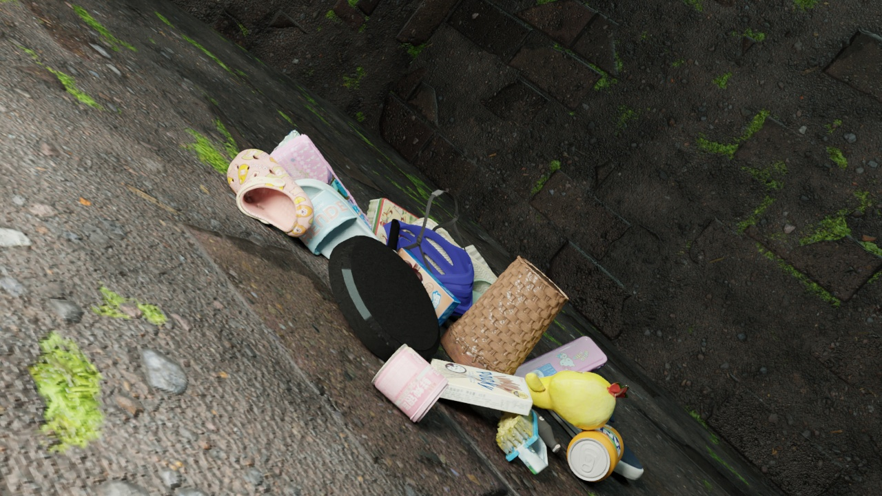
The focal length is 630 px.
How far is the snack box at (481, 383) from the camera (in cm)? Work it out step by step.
Edge pixels: (433, 367), (528, 388)
Actual size ≈ 14.4 cm
Size in the image = sqrt((528 - 433)^2 + (388 - 367)^2) = 97 px
Depth = focal length * actual size / size in the image = 630 * 14.4 / 97 = 93.5 cm
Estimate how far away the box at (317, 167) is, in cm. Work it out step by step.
Edge pixels: (283, 139), (369, 228)
Actual size ≈ 22.6 cm
Size in the image = sqrt((369 - 283)^2 + (228 - 139)^2) = 124 px
Depth = focal length * actual size / size in the image = 630 * 22.6 / 124 = 114.8 cm
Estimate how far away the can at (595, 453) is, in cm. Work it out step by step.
Edge pixels: (566, 452), (623, 452)
Actual size ≈ 9.6 cm
Size in the image = 623 - 566 = 57 px
Depth = focal length * actual size / size in the image = 630 * 9.6 / 57 = 106.1 cm
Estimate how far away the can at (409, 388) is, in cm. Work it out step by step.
Edge pixels: (386, 360), (434, 404)
Actual size ≈ 8.1 cm
Size in the image = sqrt((434 - 386)^2 + (404 - 360)^2) = 65 px
Depth = focal length * actual size / size in the image = 630 * 8.1 / 65 = 78.5 cm
